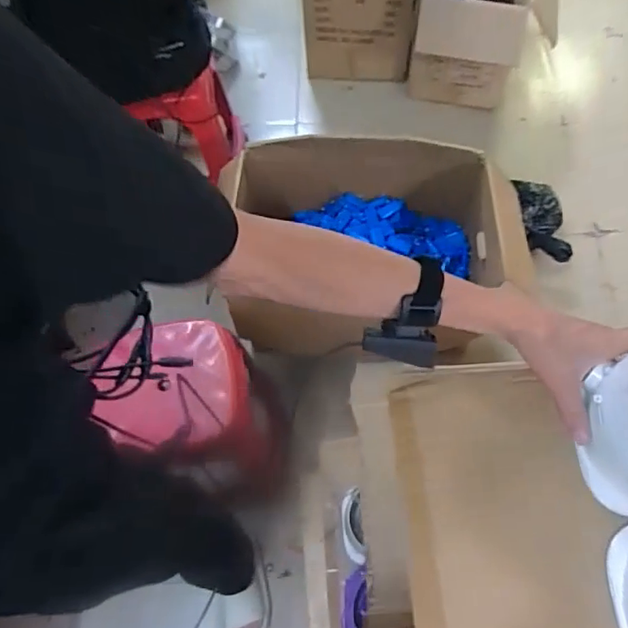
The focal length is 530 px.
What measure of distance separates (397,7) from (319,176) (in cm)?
75.4

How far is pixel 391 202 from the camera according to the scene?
1.504 m

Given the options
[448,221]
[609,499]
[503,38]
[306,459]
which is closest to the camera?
[609,499]

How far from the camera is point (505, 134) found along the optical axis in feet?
6.626

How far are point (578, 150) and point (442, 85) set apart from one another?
60.8cm

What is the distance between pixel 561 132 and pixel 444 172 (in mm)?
910

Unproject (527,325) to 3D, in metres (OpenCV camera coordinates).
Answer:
(0.190, 0.010, 0.448)

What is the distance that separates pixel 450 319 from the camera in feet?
1.475

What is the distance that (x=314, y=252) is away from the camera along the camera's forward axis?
420 millimetres

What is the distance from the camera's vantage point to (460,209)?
1.433 metres

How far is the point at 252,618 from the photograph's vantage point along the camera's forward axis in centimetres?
120.3

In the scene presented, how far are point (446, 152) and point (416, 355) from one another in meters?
0.959

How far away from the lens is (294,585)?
122.8cm

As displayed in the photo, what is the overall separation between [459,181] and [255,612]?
1.158 meters

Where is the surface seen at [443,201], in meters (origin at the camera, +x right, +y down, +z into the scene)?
(0.363, -0.311, 1.439)

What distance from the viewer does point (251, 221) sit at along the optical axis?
1.330ft

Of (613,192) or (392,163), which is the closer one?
(392,163)

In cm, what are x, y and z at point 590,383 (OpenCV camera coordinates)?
(24.7, 6.1, 44.1)

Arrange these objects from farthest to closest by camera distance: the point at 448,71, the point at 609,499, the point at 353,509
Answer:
the point at 448,71, the point at 353,509, the point at 609,499

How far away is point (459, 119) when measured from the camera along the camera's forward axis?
200.6 cm

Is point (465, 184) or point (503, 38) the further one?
point (503, 38)

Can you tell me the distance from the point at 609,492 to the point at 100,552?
46.6 centimetres
